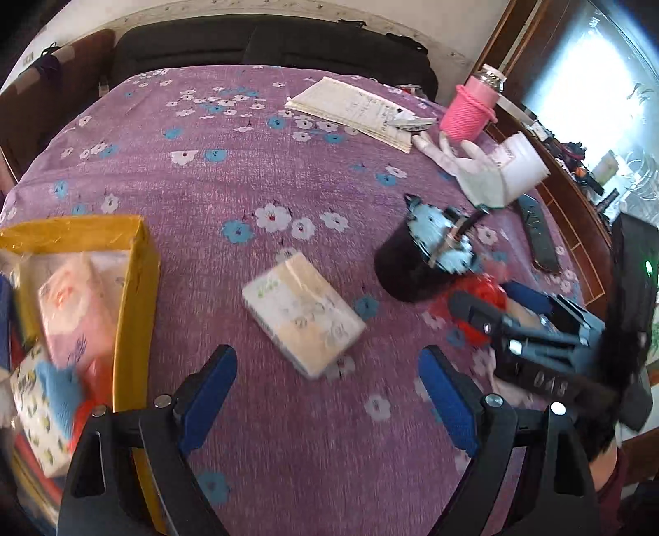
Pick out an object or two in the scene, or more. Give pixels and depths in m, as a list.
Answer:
- white tissue pack [302, 313]: 0.143 m
- yellow box [136, 297]: 0.108 m

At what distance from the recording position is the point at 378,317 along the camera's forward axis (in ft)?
0.588

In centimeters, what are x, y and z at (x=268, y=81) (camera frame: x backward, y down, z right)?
(-34.2, -34.8, -10.6)

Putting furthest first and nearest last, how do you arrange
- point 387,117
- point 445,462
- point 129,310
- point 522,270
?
point 387,117, point 522,270, point 445,462, point 129,310

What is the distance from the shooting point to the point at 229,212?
0.184 meters

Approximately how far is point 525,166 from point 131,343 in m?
0.464

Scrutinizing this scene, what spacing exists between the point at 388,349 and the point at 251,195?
16.2cm

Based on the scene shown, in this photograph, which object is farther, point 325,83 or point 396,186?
point 325,83

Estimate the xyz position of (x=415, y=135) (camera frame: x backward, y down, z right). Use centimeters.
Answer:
(-32.9, -21.8, 13.4)

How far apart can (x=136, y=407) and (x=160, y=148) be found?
0.251 metres

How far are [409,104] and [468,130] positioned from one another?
137 millimetres

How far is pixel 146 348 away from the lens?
4.50 inches

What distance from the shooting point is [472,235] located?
262 millimetres

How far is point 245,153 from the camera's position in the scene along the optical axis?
221 millimetres

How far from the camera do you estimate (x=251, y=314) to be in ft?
0.469

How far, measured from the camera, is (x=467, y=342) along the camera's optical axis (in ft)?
0.614

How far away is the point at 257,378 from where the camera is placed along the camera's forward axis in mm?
136

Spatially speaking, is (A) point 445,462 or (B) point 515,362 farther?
(A) point 445,462
